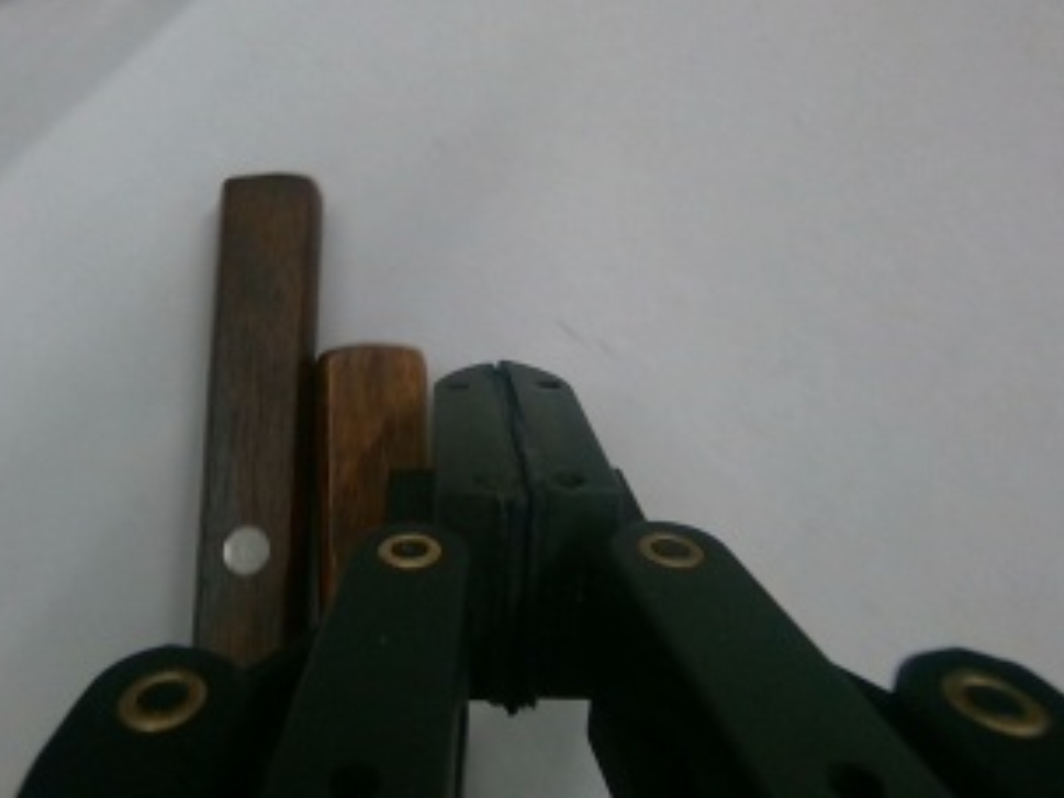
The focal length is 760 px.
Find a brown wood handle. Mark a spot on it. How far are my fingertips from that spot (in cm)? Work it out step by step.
Where the fingertips would meet: at (492, 428), depth ≈ 11.4 cm
Brown wood handle: at (260, 435), depth ≈ 10.5 cm
Ahead = object depth − fingertip depth = 10.5 − 11.4 = -0.9 cm
Right of the fingertips ≈ -3.3 cm
Down from the fingertips ≈ 0.1 cm
Straight-line distance = √(ahead² + right² + down²) = √((-0.9)² + (-3.3)² + 0.1²) = 3.4 cm
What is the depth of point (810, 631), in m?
0.11
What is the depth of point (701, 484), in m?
0.12
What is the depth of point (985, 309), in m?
0.13
